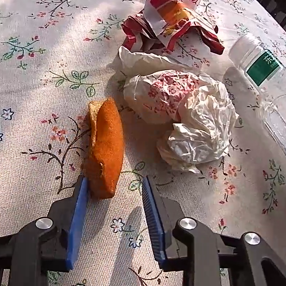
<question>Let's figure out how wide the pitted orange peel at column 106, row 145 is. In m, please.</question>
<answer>0.021</answer>
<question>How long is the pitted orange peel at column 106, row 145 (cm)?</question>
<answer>6.4</answer>
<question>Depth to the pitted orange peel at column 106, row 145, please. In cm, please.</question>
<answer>11.9</answer>
